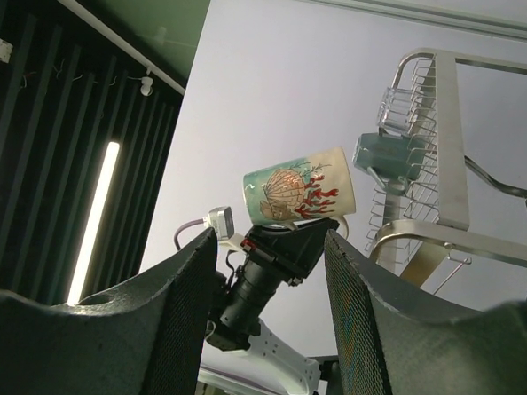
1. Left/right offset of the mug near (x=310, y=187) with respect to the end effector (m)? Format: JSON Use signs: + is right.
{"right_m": 0.044}
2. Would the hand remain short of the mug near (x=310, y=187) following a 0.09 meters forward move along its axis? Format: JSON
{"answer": true}
